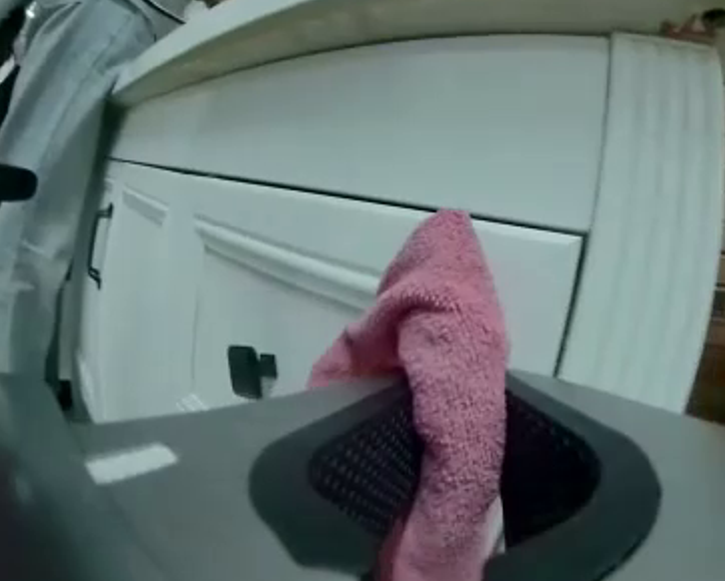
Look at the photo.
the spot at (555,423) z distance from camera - 0.063 m
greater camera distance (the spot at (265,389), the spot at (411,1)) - the spot at (265,389)
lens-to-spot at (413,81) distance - 0.127 m
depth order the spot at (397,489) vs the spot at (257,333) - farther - the spot at (257,333)
